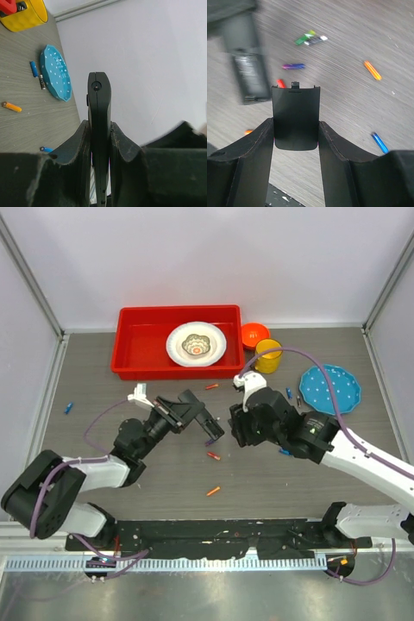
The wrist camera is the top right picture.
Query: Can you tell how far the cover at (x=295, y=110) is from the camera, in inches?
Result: 5.3in
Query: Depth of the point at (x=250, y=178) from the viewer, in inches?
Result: 3.0in
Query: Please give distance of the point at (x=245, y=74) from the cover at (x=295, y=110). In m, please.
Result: 0.062m
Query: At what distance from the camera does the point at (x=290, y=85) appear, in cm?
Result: 34.1cm
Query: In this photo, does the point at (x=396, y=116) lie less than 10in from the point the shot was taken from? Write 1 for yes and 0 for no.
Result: 0
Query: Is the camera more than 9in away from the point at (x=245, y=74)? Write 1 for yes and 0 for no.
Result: 0
